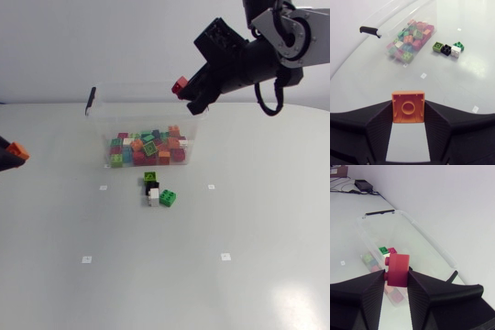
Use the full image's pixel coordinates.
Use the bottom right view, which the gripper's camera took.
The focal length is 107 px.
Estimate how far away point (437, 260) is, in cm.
30.9
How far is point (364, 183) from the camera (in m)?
0.87
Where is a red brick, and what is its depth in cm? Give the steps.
Location: (397, 269)
Edge pixels: (395, 286), (397, 254)
Size in pixels = sqrt((397 - 395)**2 + (286 - 254)**2) = 32 px
True size ~ 3.1 cm
Depth = focal length * true size / size in pixels = 107 * 3.1 / 32 = 10.4 cm
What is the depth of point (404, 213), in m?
0.37
